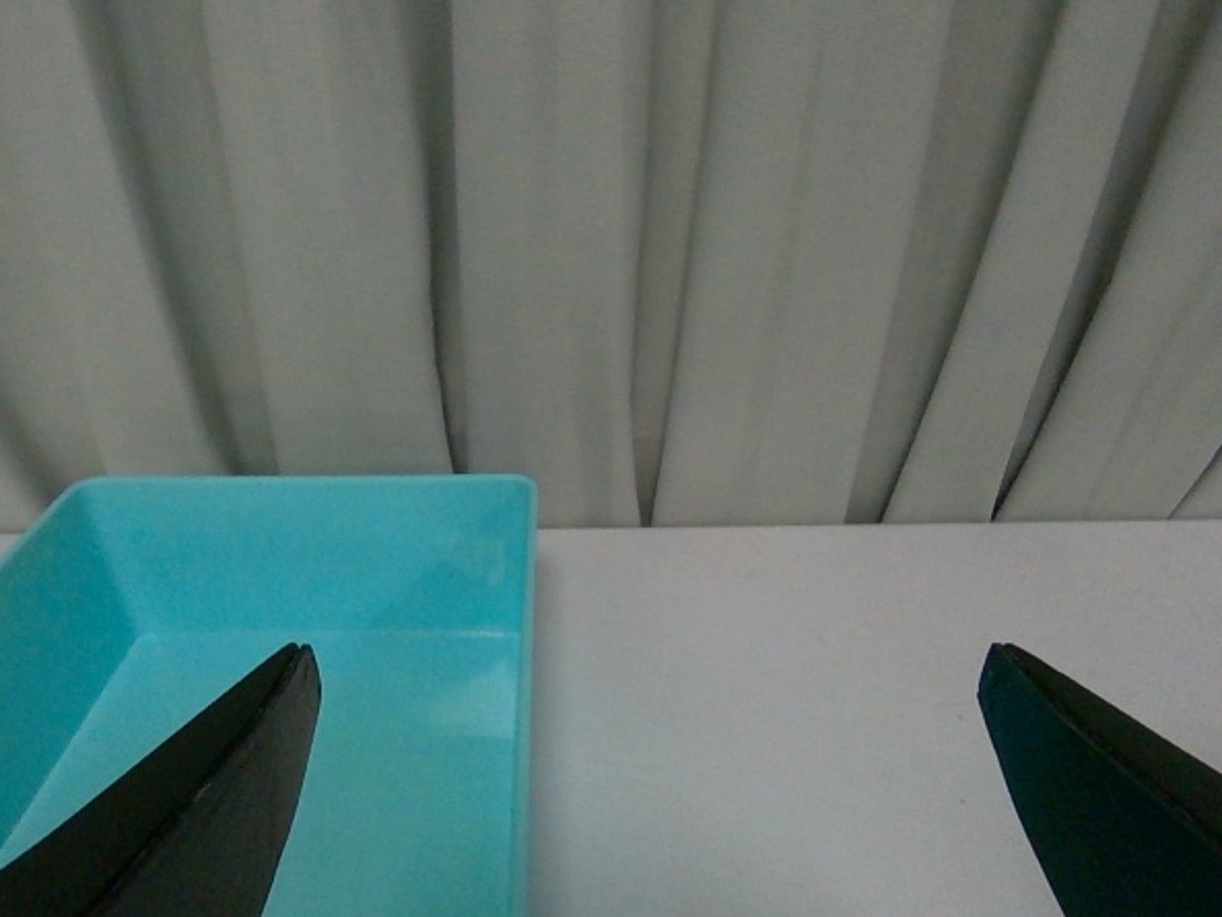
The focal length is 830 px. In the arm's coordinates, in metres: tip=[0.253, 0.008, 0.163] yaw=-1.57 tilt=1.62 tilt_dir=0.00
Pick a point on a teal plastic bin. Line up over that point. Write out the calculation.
Teal plastic bin: pixel (497, 499)
Where the gripper would land: below the picture
Gap right in the picture ≈ -0.038 m
Gap up in the picture ≈ 0.298 m
Picture right, in the arm's axes = (cos(yaw), sin(yaw)) = (cos(-1.57), sin(-1.57)) = (0.001, -1.000)
Picture up, in the arm's axes = (-sin(yaw), cos(yaw)) = (1.000, 0.001)
Move = gap right * picture right + gap up * picture up = -0.038 * (0.001, -1.000) + 0.298 * (1.000, 0.001) = (0.298, 0.038) m
Goal = tip + move = (0.253, 0.008) + (0.298, 0.038) = (0.551, 0.046) m
Distance to move = sqrt(0.298^2 + 0.038^2) = 0.300 m
Lined up already (within 0.02 m)? 0.300 >= 0.02, so no
